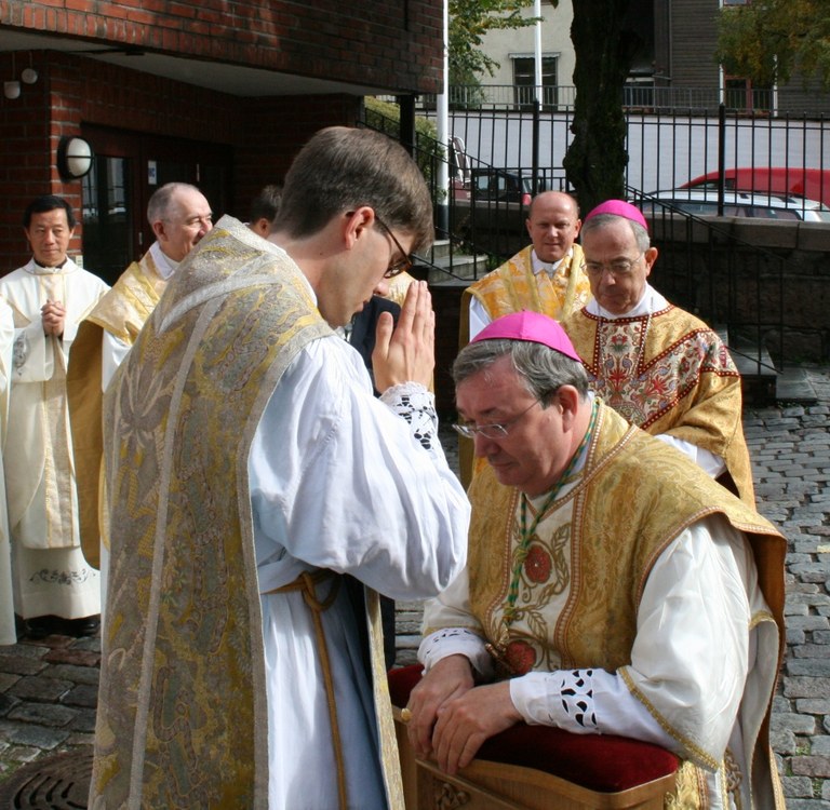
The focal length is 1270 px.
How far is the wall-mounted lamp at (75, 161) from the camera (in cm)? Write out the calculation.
Edges: (74, 136), (74, 181)
Real size ~ 28.4 cm
Size in pixels = 181 - 136 = 45 px
Depth = focal length * real size / size in pixels = 1270 * 28.4 / 45 = 801.5 cm
